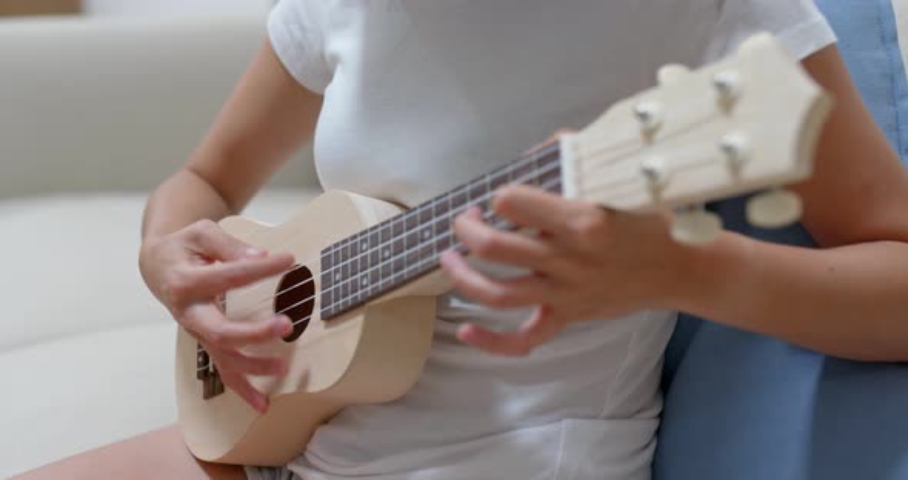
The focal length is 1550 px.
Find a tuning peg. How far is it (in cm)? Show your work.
Location: (774, 208)
Edge pixels: (747, 213), (801, 205)
Apparent size = sqrt((801 - 747)^2 + (213 - 205)^2) = 55 px
True size ≈ 2.6 cm
Distance = focal length * true size / apparent size = 1550 * 2.6 / 55 = 73.3 cm
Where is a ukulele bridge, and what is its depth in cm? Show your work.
Location: (206, 374)
Edge pixels: (199, 345), (213, 397)
Apparent size = sqrt((213 - 199)^2 + (397 - 345)^2) = 54 px
True size ≈ 4.1 cm
Distance = focal length * true size / apparent size = 1550 * 4.1 / 54 = 117.7 cm
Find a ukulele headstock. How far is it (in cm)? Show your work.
Location: (704, 142)
Edge pixels: (565, 182), (830, 105)
Apparent size = sqrt((830 - 565)^2 + (182 - 105)^2) = 276 px
True size ≈ 13.5 cm
Distance = focal length * true size / apparent size = 1550 * 13.5 / 276 = 75.8 cm
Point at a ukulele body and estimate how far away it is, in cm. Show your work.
Location: (320, 348)
Edge pixels: (213, 459), (400, 210)
Apparent size = sqrt((400 - 213)^2 + (459 - 210)^2) = 311 px
True size ≈ 21.5 cm
Distance = focal length * true size / apparent size = 1550 * 21.5 / 311 = 107.2 cm
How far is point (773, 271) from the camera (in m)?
0.909
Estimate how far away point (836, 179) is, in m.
0.957
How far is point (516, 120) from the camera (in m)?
1.027
